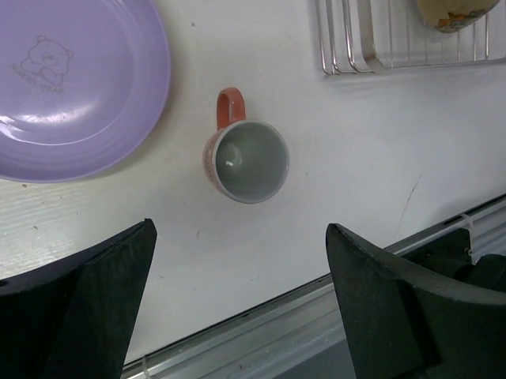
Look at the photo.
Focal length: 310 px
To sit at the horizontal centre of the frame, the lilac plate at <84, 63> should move right.
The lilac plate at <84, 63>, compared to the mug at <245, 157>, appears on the left side in the image.
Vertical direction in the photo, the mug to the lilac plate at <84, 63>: up.
